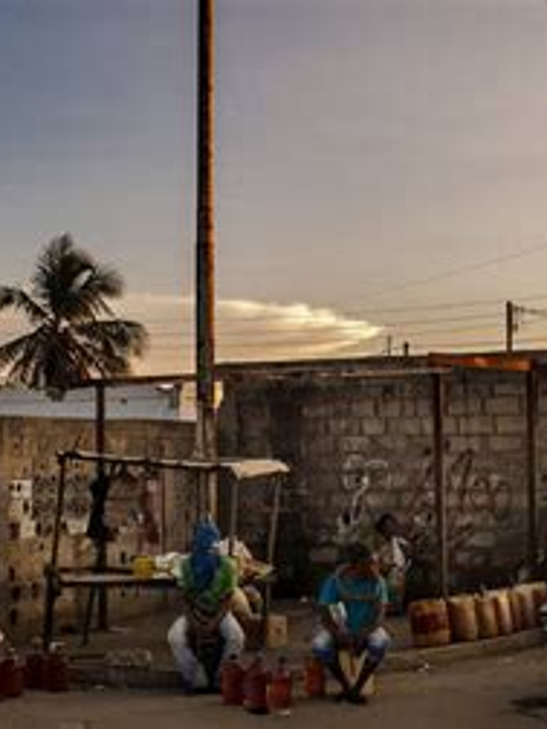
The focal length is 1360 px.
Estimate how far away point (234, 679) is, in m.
10.617
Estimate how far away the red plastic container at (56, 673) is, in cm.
1156.2
